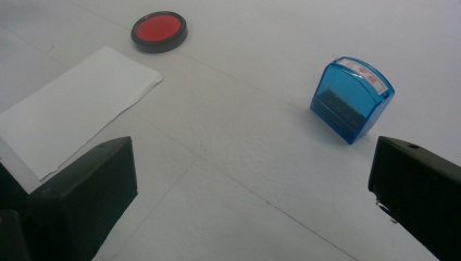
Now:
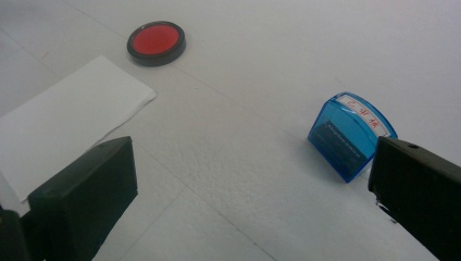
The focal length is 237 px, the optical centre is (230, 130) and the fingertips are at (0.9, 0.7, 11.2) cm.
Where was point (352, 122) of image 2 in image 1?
[353, 81]
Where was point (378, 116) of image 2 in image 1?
[376, 73]
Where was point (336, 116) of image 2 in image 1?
[337, 79]
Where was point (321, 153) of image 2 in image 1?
[324, 120]
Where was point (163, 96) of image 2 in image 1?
[169, 78]
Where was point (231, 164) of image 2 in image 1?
[239, 135]
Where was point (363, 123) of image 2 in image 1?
[363, 80]
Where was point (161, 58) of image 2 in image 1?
[165, 44]
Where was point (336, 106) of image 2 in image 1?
[336, 68]
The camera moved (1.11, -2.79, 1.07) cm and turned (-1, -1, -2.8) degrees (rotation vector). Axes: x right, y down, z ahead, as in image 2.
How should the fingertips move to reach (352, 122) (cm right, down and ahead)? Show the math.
Match in image 1: (353, 81)
Lens distortion: small
Corrected for the turn = (353, 81) rotated by (1, 1, 2.8) degrees = (361, 82)
Shift in y = 82 - 122 = -40 px
Pixels from centre = 82 - 130 = -48 px
Depth = (focal length · move down - pixels from centre · move ahead) / shift = (237 · (-2.79) - (-48) · 1.07) / (-40) = (-661.23 - (-51.36)) / (-40) = -609.87 / (-40) = 15.2 cm
Right of the camera = (x - centre x) · depth / focal length = (352 - 230) · 15.2 / 237 = 7.8 cm
Down from the camera = (y - centre y) · depth / focal length = (122 - 130) · 15.2 / 237 = -0.5 cm
Offset = (right, down, depth) - fingertips = (7.8, -0.5, 15.2) - (0.9, 0.7, 11.2) = (6.9, -1.2, 4.0) cm
Between the fingers? no
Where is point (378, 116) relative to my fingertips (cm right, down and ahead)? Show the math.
Match in image 1: (376, 73)
Lens distortion: small
Corrected for the turn = (376, 73) rotated by (1, 1, 2.8) degrees = (385, 75)
Shift in y = 75 - 116 = -41 px
Pixels from centre = 75 - 130 = -55 px
Depth = (focal length · move down - pixels from centre · move ahead) / shift = (237 · (-2.79) - (-55) · 1.07) / (-41) = (-661.23 - (-58.85)) / (-41) = -602.38 / (-41) = 14.7 cm
Right of the camera = (x - centre x) · depth / focal length = (378 - 230) · 14.7 / 237 = 9.2 cm
Down from the camera = (y - centre y) · depth / focal length = (116 - 130) · 14.7 / 237 = -0.9 cm
Offset = (right, down, depth) - fingertips = (9.2, -0.9, 14.7) - (0.9, 0.7, 11.2) = (8.3, -1.6, 3.5) cm
Between the fingers? no
